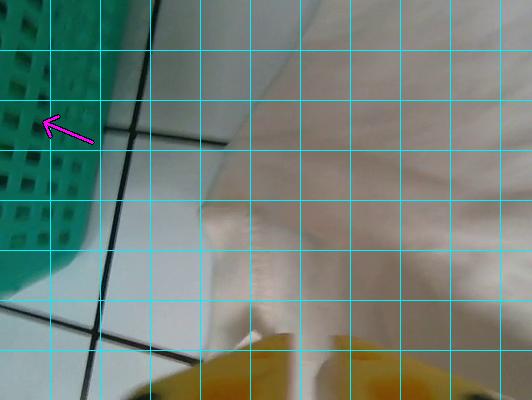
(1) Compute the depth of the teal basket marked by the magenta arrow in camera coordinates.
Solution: 14.8 cm
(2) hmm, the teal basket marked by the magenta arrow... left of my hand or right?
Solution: Left
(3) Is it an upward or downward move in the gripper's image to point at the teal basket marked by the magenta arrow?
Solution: Up
